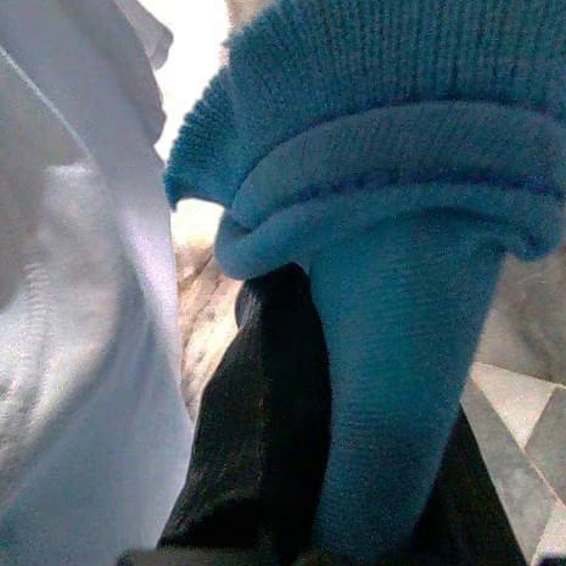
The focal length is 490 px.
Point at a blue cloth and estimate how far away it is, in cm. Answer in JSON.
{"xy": [398, 164], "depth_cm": 5.7}
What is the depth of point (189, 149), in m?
0.076
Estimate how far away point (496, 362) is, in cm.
71.0
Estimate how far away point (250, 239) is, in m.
0.068
